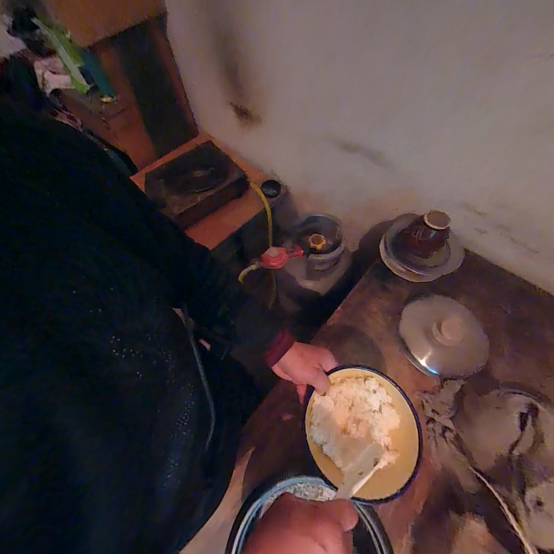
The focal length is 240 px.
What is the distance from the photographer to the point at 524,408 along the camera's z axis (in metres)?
0.40

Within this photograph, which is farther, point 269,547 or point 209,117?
point 209,117

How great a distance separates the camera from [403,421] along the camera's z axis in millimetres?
482

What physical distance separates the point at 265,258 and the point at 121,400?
1.992 ft

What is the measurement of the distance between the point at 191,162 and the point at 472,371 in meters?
1.20

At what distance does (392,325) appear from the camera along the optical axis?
1.995 ft

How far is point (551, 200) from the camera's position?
1.853 ft

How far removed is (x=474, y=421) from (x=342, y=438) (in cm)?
27.4

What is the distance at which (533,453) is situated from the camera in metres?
0.37

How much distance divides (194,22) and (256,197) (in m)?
0.54

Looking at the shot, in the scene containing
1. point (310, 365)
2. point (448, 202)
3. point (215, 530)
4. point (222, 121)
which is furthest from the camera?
point (222, 121)

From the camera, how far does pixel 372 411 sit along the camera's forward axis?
39.7cm

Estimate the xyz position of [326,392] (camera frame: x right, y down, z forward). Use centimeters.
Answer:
(8.2, 19.1, 39.7)

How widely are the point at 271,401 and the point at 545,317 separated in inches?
26.64

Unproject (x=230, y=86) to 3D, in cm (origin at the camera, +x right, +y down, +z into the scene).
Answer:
(-16.4, -66.5, 83.6)

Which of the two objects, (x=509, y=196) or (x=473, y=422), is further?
(x=509, y=196)

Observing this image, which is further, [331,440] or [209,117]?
[209,117]

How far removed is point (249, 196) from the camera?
1.05 metres

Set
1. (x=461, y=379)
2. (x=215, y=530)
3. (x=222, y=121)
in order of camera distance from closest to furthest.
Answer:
(x=215, y=530) → (x=461, y=379) → (x=222, y=121)

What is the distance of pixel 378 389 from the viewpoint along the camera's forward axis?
401 mm

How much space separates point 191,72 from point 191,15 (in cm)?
18.3

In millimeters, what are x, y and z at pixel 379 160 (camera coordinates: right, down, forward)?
(342, -389, 797)

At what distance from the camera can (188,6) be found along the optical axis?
690 millimetres
